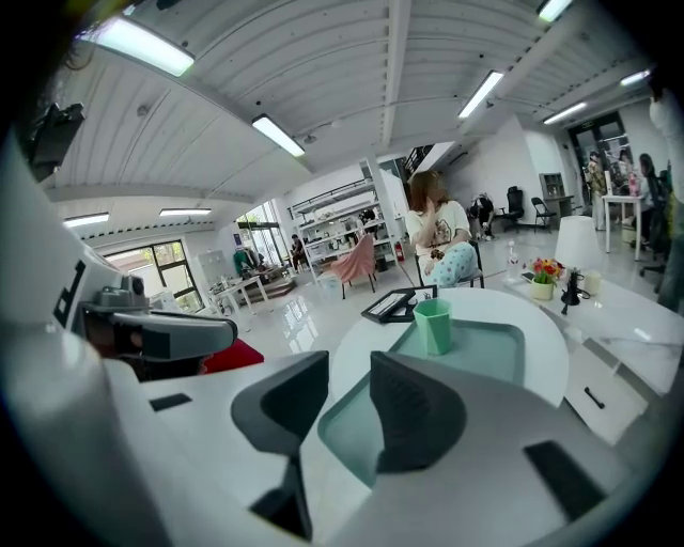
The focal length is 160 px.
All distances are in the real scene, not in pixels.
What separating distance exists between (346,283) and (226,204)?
3.76m

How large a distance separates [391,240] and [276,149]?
2.90 metres

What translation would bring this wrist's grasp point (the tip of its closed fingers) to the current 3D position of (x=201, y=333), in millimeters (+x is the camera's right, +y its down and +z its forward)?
(-112, -2, -5)

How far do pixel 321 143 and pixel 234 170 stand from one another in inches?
68.77

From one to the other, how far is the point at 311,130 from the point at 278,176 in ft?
5.23

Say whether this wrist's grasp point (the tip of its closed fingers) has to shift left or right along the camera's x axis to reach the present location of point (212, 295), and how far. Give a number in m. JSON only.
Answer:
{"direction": "left", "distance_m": 2.143}

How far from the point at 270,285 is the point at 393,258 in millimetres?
3407

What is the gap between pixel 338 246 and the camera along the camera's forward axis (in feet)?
12.01

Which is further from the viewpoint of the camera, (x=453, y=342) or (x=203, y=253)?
(x=203, y=253)

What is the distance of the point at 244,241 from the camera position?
15.902 ft

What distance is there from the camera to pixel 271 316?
105.95 inches

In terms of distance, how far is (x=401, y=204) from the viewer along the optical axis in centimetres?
527.0

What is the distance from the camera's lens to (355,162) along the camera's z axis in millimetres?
3436

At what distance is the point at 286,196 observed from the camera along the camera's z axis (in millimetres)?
4703

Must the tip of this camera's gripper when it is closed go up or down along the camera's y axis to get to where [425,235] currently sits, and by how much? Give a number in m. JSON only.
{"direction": "up", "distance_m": 0.293}

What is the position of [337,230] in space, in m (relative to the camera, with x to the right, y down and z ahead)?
(-0.193, -0.950, 3.566)

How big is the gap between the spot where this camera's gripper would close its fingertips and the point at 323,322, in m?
2.01

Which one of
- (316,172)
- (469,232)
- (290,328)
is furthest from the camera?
(316,172)

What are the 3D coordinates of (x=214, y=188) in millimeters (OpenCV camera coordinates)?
(-2738, -1746, 2586)

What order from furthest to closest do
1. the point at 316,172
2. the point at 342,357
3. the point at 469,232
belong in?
the point at 316,172 > the point at 469,232 > the point at 342,357

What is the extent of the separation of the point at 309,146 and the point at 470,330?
3648 mm

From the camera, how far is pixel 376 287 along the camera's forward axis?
256.5 centimetres

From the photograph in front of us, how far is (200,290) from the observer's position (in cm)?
367.6

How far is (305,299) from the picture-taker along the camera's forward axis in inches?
120.32

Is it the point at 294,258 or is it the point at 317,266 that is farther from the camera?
the point at 294,258

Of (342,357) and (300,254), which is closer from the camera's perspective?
(342,357)

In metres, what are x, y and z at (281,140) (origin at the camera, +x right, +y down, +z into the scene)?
(-0.886, -1.824, 1.776)
